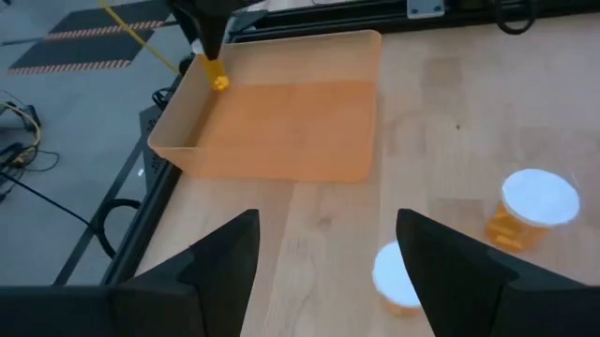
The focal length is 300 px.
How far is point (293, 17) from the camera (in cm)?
51.9
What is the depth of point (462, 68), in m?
0.385
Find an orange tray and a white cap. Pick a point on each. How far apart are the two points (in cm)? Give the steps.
Orange tray: pixel (282, 127), depth ≈ 39.8 cm
White cap: pixel (540, 197), depth ≈ 21.1 cm
Gap in the image plane ≈ 20.8 cm
Depth gap = 39.8 - 21.1 = 18.7 cm
Distance = √(gap in the image plane² + depth gap²) = √(20.8² + 18.7²) = 28.0 cm
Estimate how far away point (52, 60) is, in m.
2.668
